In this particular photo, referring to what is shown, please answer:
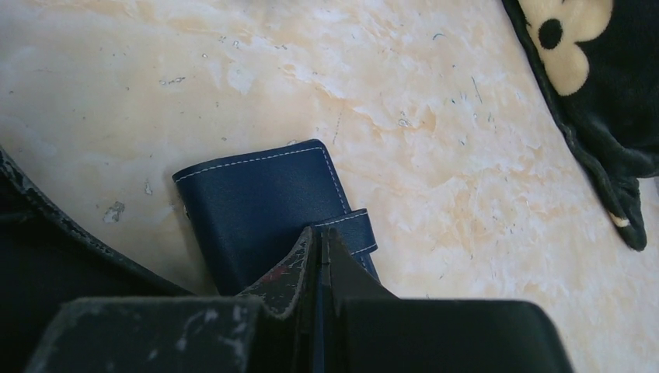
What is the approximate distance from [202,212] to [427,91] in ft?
0.607

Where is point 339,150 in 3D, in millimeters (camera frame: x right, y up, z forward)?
(6, 22, 191)

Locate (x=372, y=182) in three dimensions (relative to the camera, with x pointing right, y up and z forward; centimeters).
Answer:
(2.5, 0.4, 19.8)

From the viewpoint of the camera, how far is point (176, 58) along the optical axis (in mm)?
156

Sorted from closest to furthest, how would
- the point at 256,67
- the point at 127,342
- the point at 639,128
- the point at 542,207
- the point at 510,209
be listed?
the point at 127,342
the point at 256,67
the point at 510,209
the point at 542,207
the point at 639,128

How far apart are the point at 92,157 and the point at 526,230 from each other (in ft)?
0.947

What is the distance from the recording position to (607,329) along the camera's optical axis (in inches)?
11.47

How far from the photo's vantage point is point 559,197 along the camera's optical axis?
0.309m

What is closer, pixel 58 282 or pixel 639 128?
pixel 58 282

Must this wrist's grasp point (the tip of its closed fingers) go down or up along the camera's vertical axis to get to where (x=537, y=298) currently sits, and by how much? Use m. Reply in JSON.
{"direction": "down", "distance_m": 0.062}

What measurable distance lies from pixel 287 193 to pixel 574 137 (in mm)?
335

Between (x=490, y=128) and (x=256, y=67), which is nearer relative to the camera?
(x=256, y=67)

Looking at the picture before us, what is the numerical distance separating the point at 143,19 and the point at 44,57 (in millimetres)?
44

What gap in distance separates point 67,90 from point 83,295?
89mm

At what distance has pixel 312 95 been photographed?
19.1 centimetres

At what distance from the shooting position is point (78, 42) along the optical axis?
13.6 centimetres

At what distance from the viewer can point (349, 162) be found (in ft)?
0.632

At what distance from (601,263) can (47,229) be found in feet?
1.346

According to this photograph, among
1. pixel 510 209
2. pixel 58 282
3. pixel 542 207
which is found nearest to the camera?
pixel 58 282

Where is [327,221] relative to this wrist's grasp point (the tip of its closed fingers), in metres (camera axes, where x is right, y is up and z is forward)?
(0.003, 0.005, 0.008)

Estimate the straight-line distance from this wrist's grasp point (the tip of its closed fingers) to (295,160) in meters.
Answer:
0.037

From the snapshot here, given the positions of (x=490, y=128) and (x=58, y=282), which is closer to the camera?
(x=58, y=282)

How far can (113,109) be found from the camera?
5.38 inches

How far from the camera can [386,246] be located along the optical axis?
0.191 meters

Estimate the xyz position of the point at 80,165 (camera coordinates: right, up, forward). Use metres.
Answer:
(-0.095, 0.009, 0.126)

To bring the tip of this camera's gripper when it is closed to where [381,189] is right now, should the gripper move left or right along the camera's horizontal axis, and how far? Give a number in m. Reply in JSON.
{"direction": "right", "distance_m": 0.034}

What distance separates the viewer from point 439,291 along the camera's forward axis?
0.667 feet
